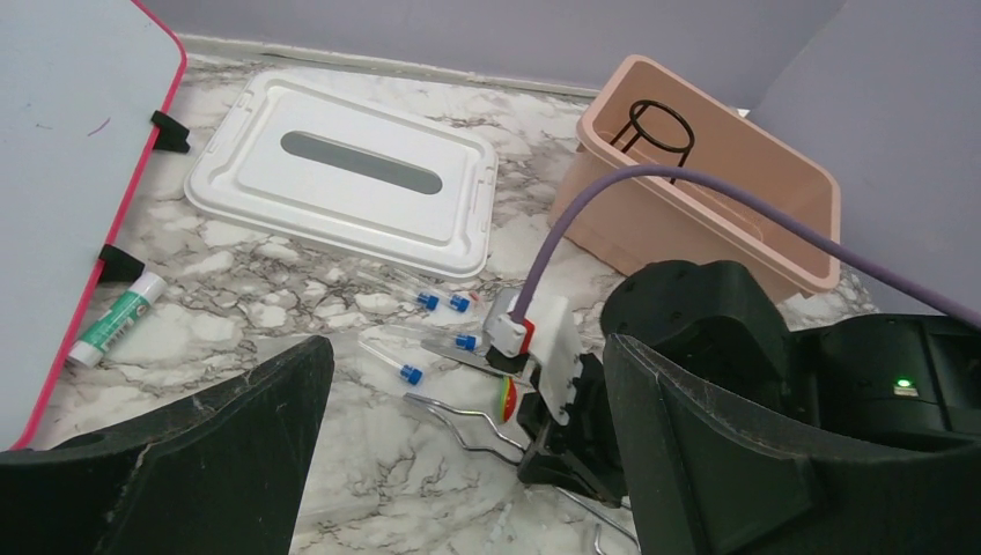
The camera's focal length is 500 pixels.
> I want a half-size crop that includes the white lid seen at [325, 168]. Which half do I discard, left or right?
Right.
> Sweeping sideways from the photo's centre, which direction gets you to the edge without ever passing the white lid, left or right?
Right.
